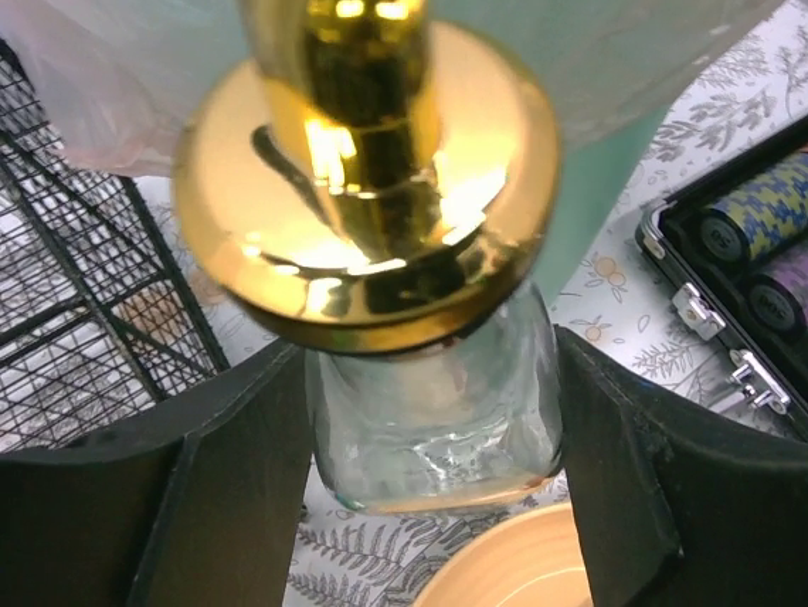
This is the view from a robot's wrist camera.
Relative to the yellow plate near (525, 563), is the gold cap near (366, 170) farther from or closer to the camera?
closer
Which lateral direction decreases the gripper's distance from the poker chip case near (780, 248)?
right
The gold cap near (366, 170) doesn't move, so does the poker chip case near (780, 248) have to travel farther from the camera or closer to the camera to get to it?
closer
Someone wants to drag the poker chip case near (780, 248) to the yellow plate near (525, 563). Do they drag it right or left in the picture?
left
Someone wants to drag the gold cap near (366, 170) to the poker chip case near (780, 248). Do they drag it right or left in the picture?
right
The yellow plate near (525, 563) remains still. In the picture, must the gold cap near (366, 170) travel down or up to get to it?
down
